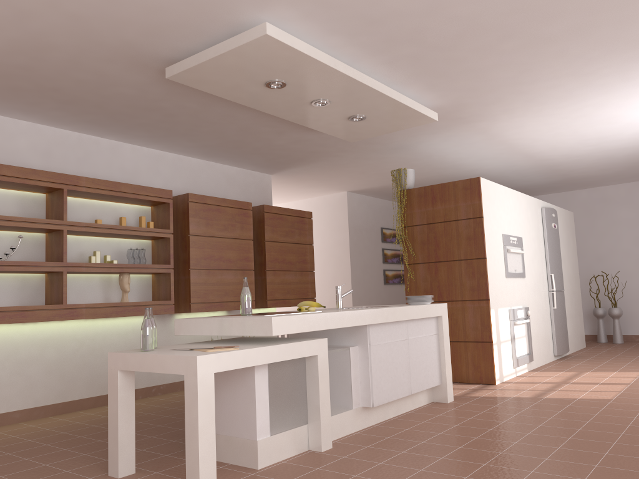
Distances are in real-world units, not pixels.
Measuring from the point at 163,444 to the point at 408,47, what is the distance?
9.91 ft

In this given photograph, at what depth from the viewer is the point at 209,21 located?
10.5 feet

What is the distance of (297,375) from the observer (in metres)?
3.25

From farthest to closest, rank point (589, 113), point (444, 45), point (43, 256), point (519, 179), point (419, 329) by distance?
point (519, 179)
point (589, 113)
point (43, 256)
point (419, 329)
point (444, 45)

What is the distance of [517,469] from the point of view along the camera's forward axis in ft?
9.00

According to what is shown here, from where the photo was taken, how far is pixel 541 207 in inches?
276

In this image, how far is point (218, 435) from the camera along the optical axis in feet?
10.2

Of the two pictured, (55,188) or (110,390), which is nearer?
(110,390)

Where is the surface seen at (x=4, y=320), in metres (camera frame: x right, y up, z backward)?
(-2.32, -0.60, -4.08)

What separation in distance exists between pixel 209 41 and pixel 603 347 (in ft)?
23.4

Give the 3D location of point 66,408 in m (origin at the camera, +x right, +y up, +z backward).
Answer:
(-2.17, -1.45, -4.74)

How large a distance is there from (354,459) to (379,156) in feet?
13.5

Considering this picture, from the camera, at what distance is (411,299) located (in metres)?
4.52

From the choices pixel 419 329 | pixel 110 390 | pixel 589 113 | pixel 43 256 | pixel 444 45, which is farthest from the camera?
pixel 589 113

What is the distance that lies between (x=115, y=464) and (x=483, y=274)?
12.1 ft

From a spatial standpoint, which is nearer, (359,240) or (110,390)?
(110,390)

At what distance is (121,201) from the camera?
521 centimetres

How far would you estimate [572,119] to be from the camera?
535cm

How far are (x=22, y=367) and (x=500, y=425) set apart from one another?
12.2 ft

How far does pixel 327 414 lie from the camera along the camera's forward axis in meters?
3.28

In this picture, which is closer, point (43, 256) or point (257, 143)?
point (43, 256)

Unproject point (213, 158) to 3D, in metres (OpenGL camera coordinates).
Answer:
(-1.19, 0.91, -6.22)

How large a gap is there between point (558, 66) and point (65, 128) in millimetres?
4135
